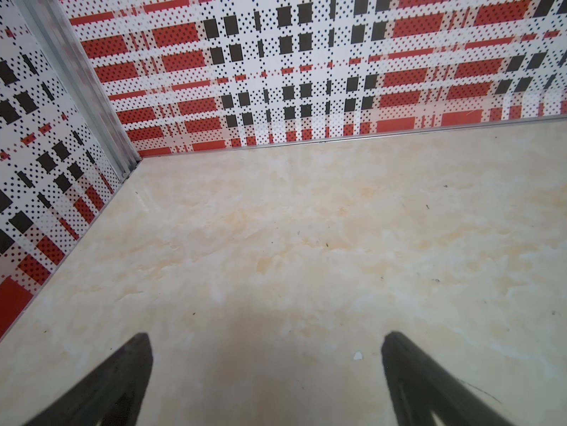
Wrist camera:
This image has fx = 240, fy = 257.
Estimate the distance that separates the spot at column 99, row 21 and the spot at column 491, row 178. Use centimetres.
58.1 cm
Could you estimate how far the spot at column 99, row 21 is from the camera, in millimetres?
336 mm
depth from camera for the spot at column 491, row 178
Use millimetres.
320 mm
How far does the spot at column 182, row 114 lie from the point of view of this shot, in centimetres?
43.4 cm
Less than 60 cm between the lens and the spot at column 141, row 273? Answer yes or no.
Yes
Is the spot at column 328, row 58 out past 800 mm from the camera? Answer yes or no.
No
